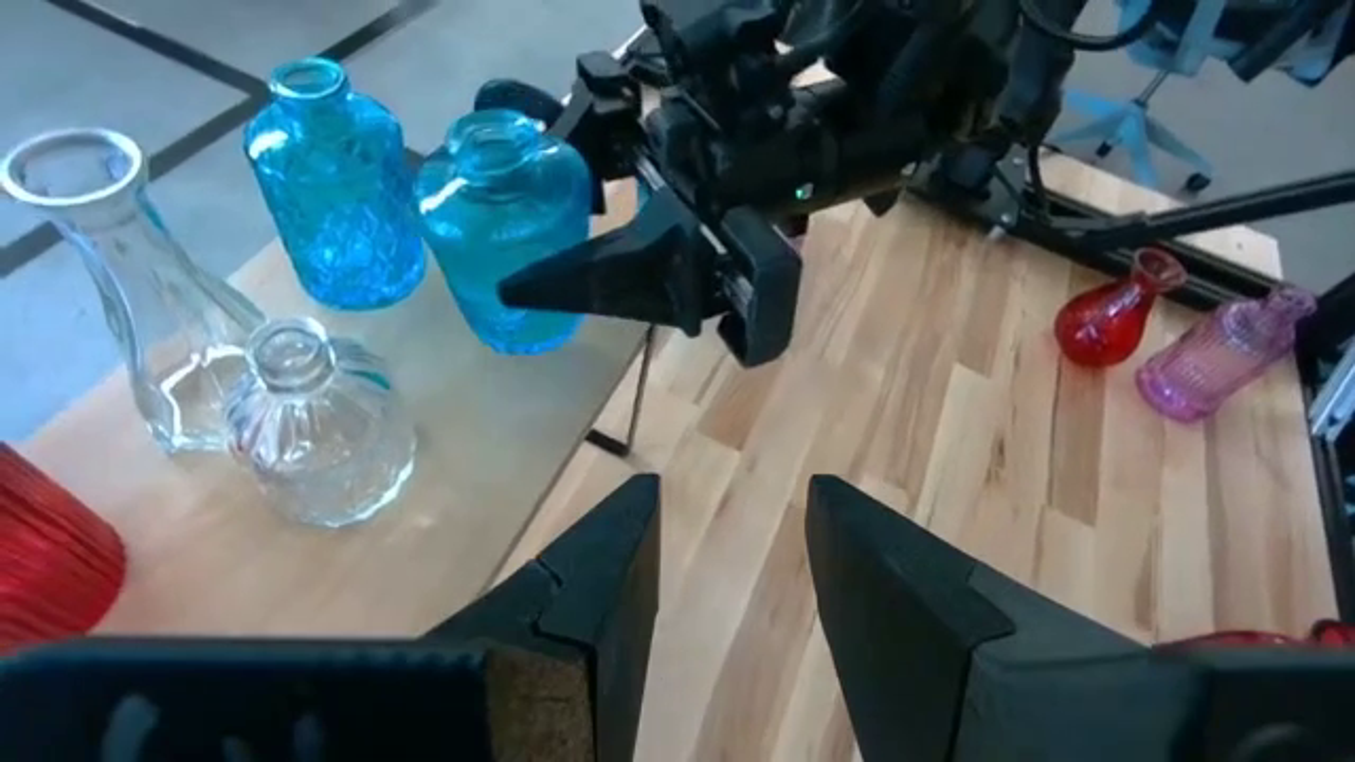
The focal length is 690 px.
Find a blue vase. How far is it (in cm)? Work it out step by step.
Position in the image: (322, 138)
Edge pixels: (292, 62), (388, 304)
Size in pixels = √((388 - 292)² + (304 - 62)²) = 260 px
Physical size ≈ 11.2 cm
Distance = focal length × physical size / size in pixels = 690 × 11.2 / 260 = 29.7 cm
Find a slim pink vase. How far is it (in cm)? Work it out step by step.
Position in the image: (1239, 339)
Edge pixels: (1207, 319), (1252, 380)
Size in pixels = √((1252 - 1207)² + (380 - 319)²) = 76 px
Physical size ≈ 5.9 cm
Distance = focal length × physical size / size in pixels = 690 × 5.9 / 76 = 53.6 cm
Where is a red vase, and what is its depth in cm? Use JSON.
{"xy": [1104, 316], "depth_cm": 57.9}
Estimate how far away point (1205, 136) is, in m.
2.569
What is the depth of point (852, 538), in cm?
8.5
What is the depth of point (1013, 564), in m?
0.485
